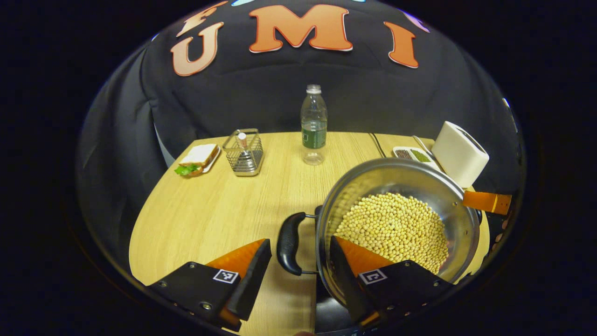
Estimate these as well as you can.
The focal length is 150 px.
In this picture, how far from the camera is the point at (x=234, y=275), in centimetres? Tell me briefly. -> From where the picture was taken, the point at (x=234, y=275) is about 6.1 cm away.
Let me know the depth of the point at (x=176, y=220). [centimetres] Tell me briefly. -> The point at (x=176, y=220) is at a depth of 23.6 cm.
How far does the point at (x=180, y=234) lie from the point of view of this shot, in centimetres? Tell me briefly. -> The z-distance from the camera to the point at (x=180, y=234) is 20.9 cm.
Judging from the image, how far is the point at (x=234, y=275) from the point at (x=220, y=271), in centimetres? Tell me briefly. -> From the point at (x=234, y=275) to the point at (x=220, y=271) it is 1.0 cm.
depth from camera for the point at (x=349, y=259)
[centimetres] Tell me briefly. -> The point at (x=349, y=259) has a depth from the camera of 8.9 cm.
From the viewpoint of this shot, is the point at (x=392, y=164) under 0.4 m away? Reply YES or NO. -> YES
